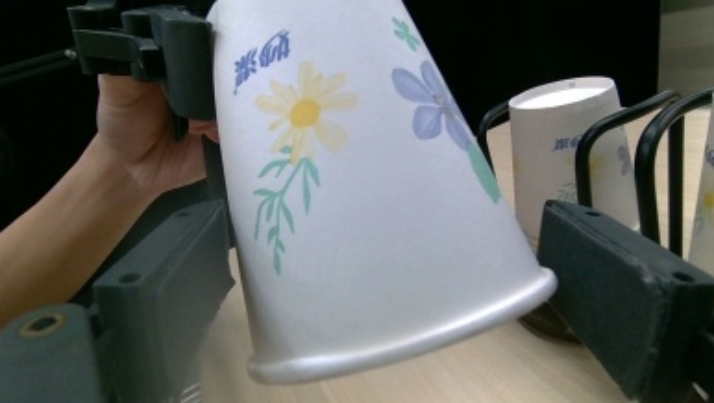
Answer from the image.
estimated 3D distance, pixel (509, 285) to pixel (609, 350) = 20 millimetres
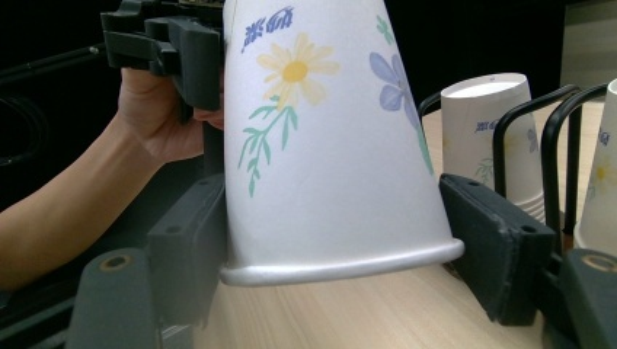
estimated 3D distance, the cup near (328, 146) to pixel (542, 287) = 50 millimetres
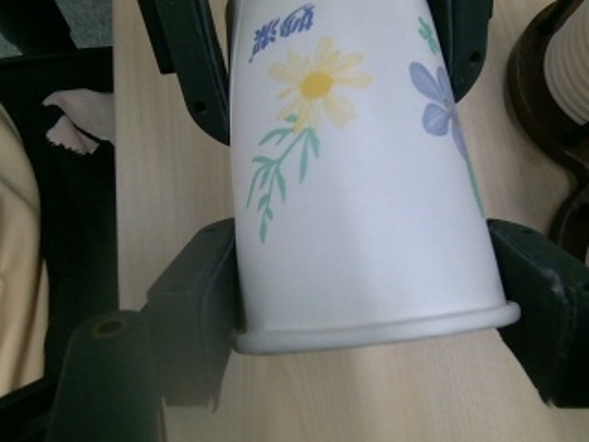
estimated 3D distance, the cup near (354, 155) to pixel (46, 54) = 440 millimetres
